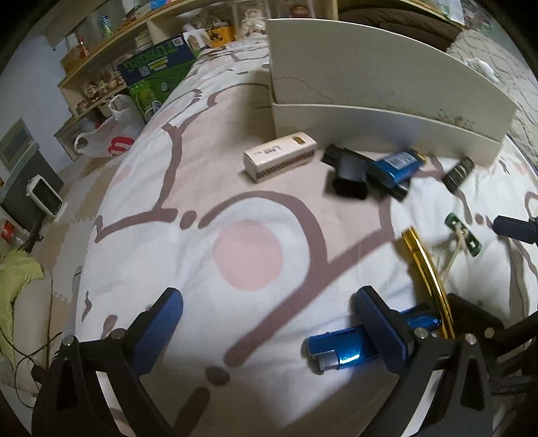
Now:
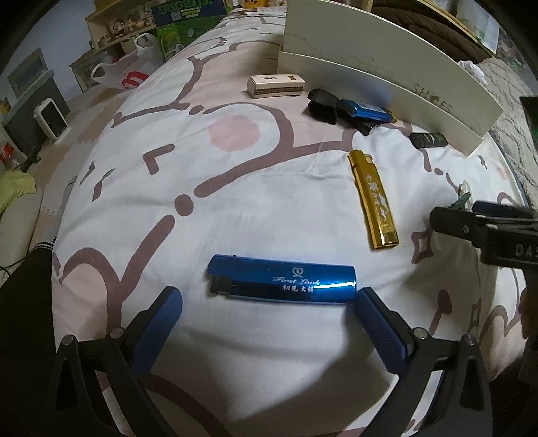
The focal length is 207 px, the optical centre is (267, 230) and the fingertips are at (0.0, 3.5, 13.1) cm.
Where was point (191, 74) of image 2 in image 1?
[170, 152]
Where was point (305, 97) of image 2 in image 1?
[320, 161]
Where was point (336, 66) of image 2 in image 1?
[350, 110]
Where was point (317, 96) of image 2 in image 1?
[341, 168]
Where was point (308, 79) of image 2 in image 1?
[318, 136]
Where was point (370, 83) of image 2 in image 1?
[392, 123]
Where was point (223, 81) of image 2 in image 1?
[211, 159]
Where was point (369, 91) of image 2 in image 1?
[391, 132]
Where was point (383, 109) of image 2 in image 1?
[411, 154]
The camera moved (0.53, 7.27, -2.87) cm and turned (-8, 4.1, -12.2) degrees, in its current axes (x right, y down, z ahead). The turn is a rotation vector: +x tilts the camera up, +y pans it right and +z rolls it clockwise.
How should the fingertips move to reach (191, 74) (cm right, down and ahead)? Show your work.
In image 1: (170, 152)
Lens distortion: too large to triangulate
Depth by eye ≈ 19.3 cm
Right of the camera ≈ -9.6 cm
Down from the camera ≈ -19.8 cm
From the fingertips = (right, down, depth) - fingertips = (-9.6, -19.8, 19.3) - (0.0, 3.5, 13.1) = (-9.6, -23.3, 6.2) cm
Between the fingers? no
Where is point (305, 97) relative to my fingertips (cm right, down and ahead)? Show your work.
In image 1: (320, 161)
Lens distortion: too large to triangulate
Depth by eye ≈ 18.7 cm
Right of the camera ≈ 4.2 cm
Down from the camera ≈ -14.3 cm
From the fingertips = (right, down, depth) - fingertips = (4.2, -14.3, 18.7) - (0.0, 3.5, 13.1) = (4.2, -17.8, 5.6) cm
Between the fingers? no
